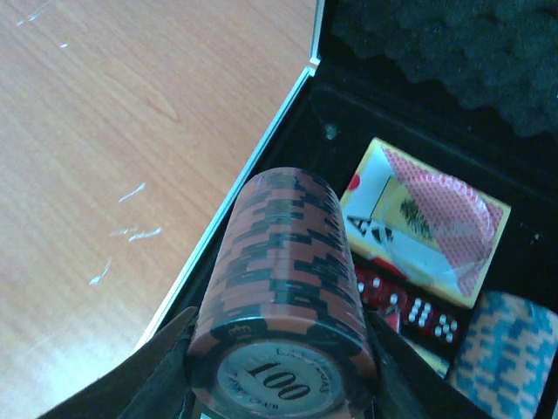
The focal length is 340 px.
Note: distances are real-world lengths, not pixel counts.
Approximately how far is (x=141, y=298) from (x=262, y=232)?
0.160m

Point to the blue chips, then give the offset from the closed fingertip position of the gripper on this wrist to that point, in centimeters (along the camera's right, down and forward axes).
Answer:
(510, 348), offset (11.3, 3.7, 7.1)

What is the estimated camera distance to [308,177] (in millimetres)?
107

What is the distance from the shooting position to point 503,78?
168 millimetres

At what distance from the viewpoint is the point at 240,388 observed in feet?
0.220

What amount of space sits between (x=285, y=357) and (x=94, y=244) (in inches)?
7.71

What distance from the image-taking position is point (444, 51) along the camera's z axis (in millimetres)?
172

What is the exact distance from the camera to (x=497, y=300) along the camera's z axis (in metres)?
0.180

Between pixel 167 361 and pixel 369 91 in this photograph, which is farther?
pixel 369 91

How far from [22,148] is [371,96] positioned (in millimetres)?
236

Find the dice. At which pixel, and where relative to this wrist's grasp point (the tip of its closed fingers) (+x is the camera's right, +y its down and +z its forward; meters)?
(418, 311), offset (0.078, 0.026, 0.097)

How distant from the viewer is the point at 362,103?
0.202 meters

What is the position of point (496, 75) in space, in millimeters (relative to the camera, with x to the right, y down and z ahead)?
(109, -66, 168)

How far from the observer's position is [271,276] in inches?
2.67

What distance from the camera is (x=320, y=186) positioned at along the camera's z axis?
0.107 m

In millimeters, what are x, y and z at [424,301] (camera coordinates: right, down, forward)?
(83, 53, 193)

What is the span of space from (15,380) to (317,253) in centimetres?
22.2

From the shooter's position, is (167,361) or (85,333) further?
(85,333)

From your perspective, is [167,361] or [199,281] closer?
[167,361]
